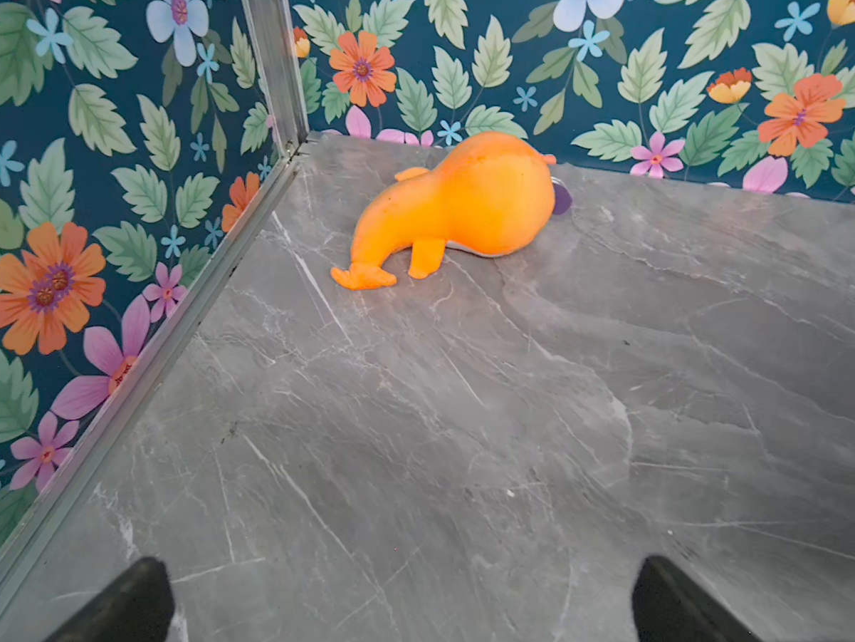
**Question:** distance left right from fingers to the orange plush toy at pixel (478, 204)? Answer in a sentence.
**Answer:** Laterally, the orange plush toy at pixel (478, 204) lies away from the gripper tips by 0.061 metres to the right.

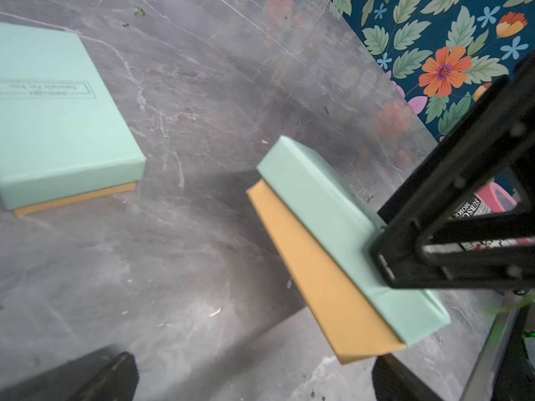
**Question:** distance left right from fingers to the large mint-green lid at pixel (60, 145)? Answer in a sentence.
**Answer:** Laterally, the large mint-green lid at pixel (60, 145) lies away from the gripper tips by 0.078 metres to the left.

